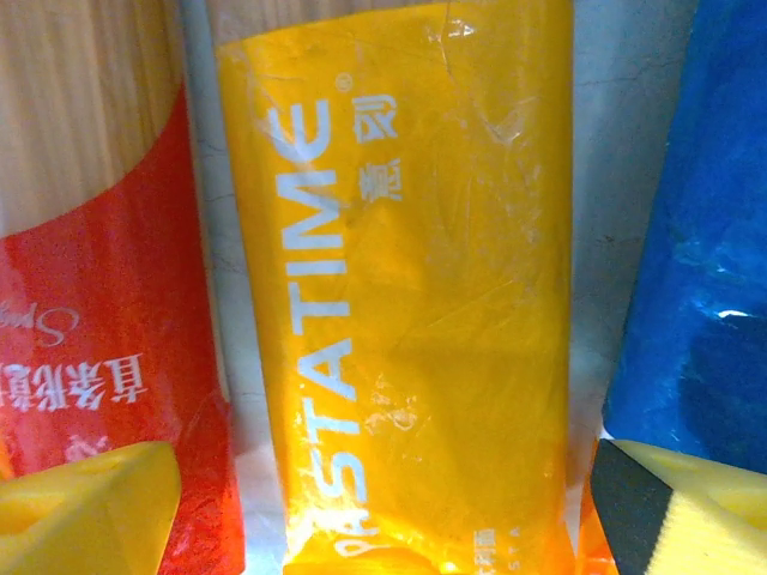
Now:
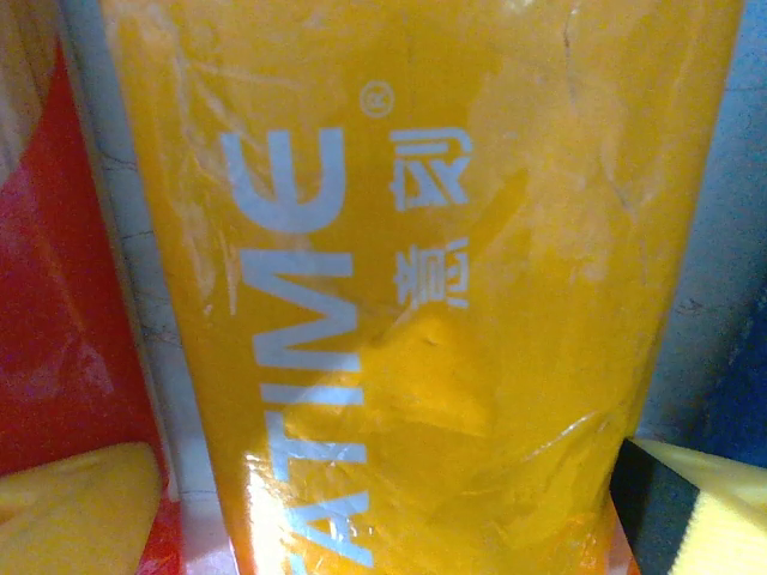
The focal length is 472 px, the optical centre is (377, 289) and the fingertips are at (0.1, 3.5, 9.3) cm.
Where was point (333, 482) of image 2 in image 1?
[329, 332]
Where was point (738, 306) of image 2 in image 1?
[642, 239]
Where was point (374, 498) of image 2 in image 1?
[355, 343]
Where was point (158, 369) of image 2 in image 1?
[221, 295]
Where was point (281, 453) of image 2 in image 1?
[297, 313]
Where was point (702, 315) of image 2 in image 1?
[616, 247]
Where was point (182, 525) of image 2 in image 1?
[235, 423]
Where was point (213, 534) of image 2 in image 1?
[257, 432]
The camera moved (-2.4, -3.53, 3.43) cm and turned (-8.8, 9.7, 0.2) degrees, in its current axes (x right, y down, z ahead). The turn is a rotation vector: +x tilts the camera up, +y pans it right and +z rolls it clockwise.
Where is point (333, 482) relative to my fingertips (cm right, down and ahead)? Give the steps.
In image 1: (329, 332)
Lens distortion: small
Without the rotation = (329, 332) rotated by (8.8, -9.7, -0.2) degrees = (246, 260)
Disparity in y = 260 − 482 = -222 px
Pixels from centre = 260 − 289 = -29 px
Depth = (focal length × move down − pixels from centre × move ahead) / disparity = (472 × (-3.53) − (-29) × 3.43) / (-222) = (-1666.16 − (-99.47)) / (-222) = -1566.69 / (-222) = 7.1 cm
Right of the camera = (x − centre x) × depth / focal length = (333 − 377) × 7.1 / 472 = -0.7 cm
Down from the camera = (y − centre y) × depth / focal length = (482 − 289) × 7.1 / 472 = 2.9 cm
Offset = (right, down, depth) − fingertips = (-0.7, 2.9, 7.1) − (0.1, 3.5, 9.3) = (-0.8, -0.6, -2.2) cm
Between the fingers? maybe
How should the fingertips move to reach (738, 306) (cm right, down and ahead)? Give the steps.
In image 1: (642, 239)
Lens distortion: small
Without the rotation = (642, 239) rotated by (8.8, -9.7, -0.2) degrees = (550, 170)
Disparity in x = 550 − 738 = -188 px
Pixels from centre = 550 − 377 = 173 px
Depth = (focal length × move right − pixels from centre × move ahead) / disparity = (472 × (-2.4) − 173 × 3.43) / (-188) = (-1132.8 − 593.39) / (-188) = -1726.19 / (-188) = 9.2 cm
Right of the camera = (x − centre x) × depth / focal length = (738 − 377) × 9.2 / 472 = 7.0 cm
Down from the camera = (y − centre y) × depth / focal length = (306 − 289) × 9.2 / 472 = 0.3 cm
Offset = (right, down, depth) − fingertips = (7.0, 0.3, 9.2) − (0.1, 3.5, 9.3) = (6.9, -3.2, -0.1) cm
Between the fingers? no
